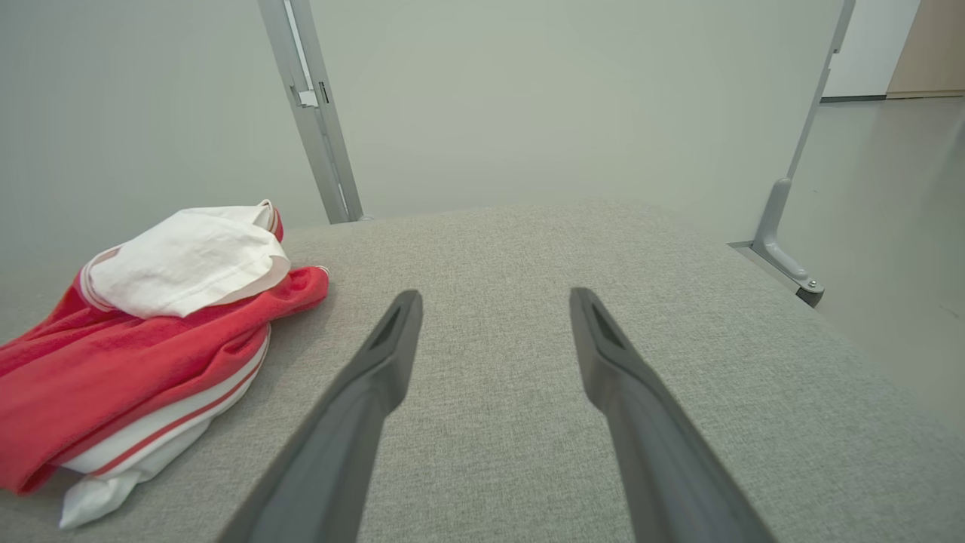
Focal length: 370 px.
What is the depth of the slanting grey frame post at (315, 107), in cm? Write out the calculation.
True size ≈ 7.7 cm
Opposite edges: (293, 114), (334, 102)
Apparent size = sqrt((334 - 293)^2 + (114 - 102)^2) = 43 px
Depth = focal length * true size / apparent size = 370 * 7.7 / 43 = 66.3 cm
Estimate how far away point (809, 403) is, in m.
0.216
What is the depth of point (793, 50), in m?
0.692
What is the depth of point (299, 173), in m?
0.726
